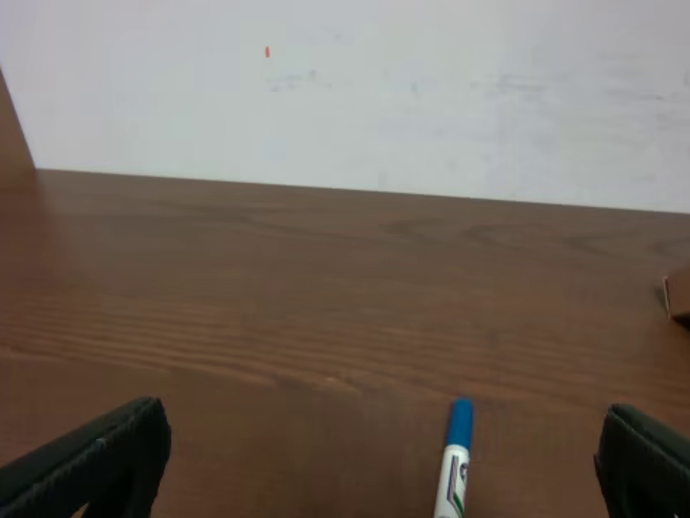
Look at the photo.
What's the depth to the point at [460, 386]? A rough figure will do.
It's roughly 13 inches from the lens.
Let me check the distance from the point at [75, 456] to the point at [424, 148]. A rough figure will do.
Roughly 22 inches in a straight line.
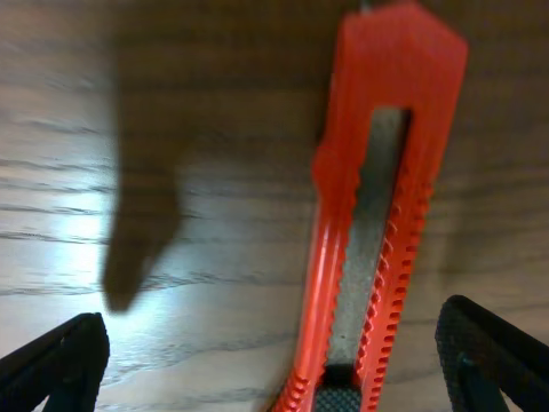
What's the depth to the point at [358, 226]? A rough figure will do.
It's roughly 3 inches from the lens.
